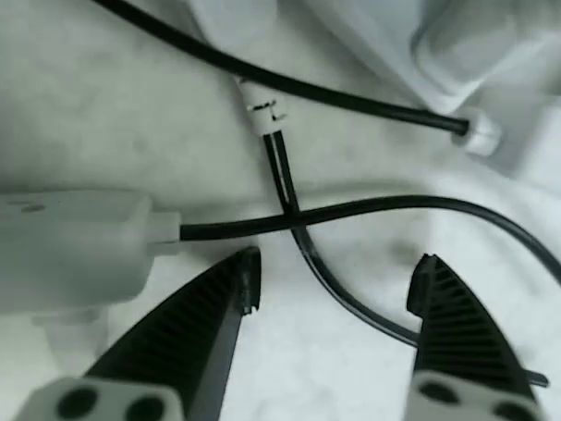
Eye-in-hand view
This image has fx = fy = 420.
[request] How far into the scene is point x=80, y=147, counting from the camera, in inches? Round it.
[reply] 4
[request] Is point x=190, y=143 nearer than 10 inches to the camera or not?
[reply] Yes.
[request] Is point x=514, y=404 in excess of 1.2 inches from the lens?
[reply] Yes.
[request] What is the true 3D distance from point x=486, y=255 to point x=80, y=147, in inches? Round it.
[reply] 5
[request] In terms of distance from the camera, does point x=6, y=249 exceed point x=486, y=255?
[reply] No.
